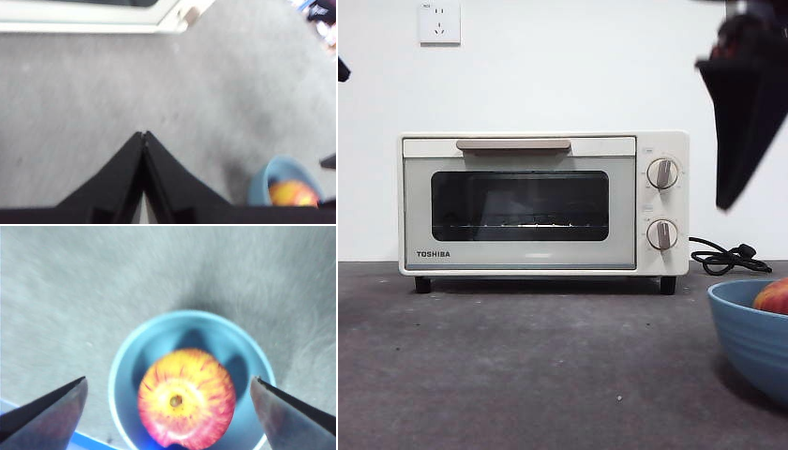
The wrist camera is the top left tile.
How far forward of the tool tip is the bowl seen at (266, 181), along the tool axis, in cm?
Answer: 23.1 cm
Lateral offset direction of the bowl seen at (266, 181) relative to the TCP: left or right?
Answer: Right
